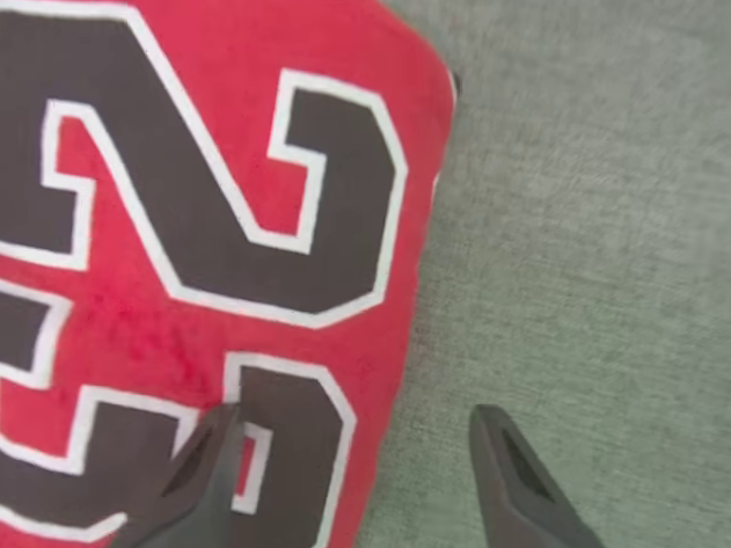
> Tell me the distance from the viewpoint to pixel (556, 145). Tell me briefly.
From where the picture was taken, pixel (556, 145) is about 12.4 centimeters away.
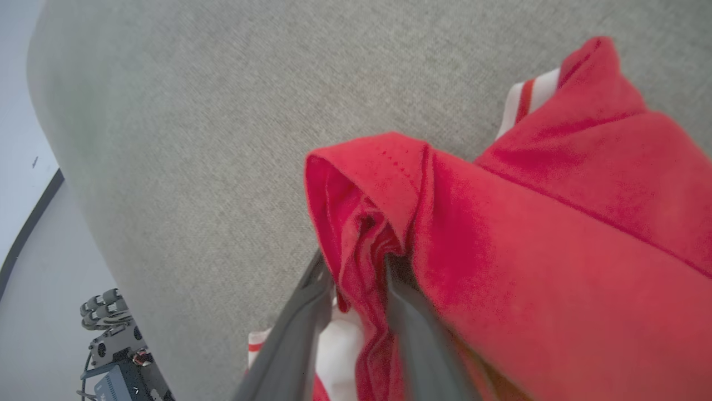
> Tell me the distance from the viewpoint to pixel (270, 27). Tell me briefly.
From where the picture was taken, pixel (270, 27) is about 15.0 centimeters away.
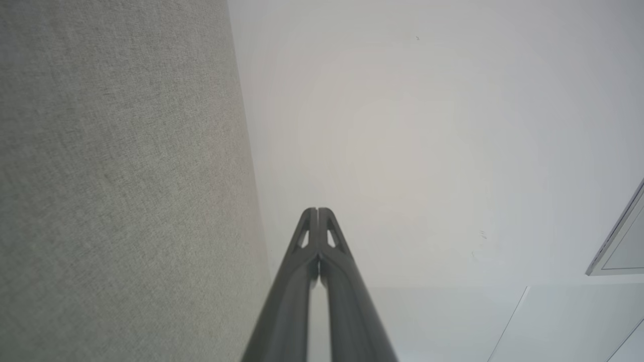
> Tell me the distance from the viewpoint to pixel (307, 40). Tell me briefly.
From where the picture was taken, pixel (307, 40) is about 54.9 centimeters away.
